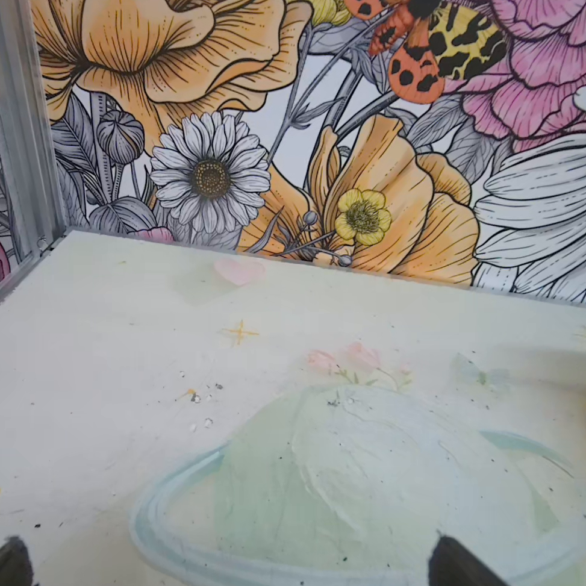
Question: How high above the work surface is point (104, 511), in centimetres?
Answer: Measured up from the work surface, point (104, 511) is at 0.0 cm.

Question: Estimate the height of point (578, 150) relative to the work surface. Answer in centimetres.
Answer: Relative to the work surface, the height of point (578, 150) is 12.8 cm.

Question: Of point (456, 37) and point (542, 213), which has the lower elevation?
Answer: The one that's lower is point (542, 213).

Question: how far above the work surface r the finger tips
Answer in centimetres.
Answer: To bring its tips level with the work surface, the hand must descend 11.2 cm.

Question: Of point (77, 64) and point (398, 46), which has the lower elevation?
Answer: The one that's lower is point (77, 64).

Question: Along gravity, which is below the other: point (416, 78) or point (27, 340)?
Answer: Of point (416, 78) and point (27, 340), point (27, 340) is lower.

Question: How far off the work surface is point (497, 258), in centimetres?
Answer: Point (497, 258) is 1.9 cm above the work surface.

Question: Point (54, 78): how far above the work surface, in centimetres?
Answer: Measured up from the work surface, point (54, 78) is at 13.5 cm.

